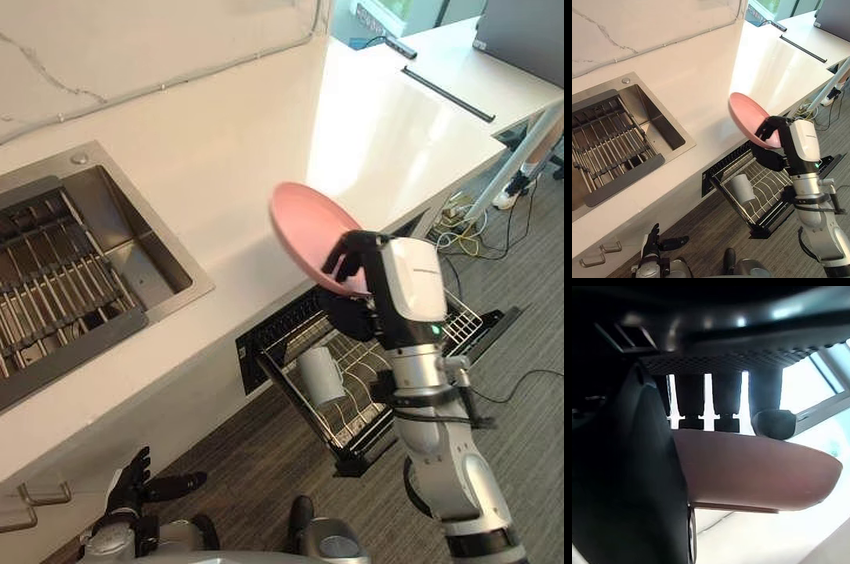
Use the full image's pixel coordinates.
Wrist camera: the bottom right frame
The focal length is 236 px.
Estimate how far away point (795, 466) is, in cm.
9.8
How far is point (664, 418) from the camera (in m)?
0.07
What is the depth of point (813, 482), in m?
0.10
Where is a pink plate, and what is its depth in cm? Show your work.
Position in the image: (761, 475)
Opposite edges: (754, 510), (758, 437)
Size in the image = sqrt((758 - 754)^2 + (510 - 437)^2) = 73 px
Physical size ≈ 3.2 cm
Distance from the camera = focal length * physical size / size in the image = 236 * 3.2 / 73 = 10.3 cm
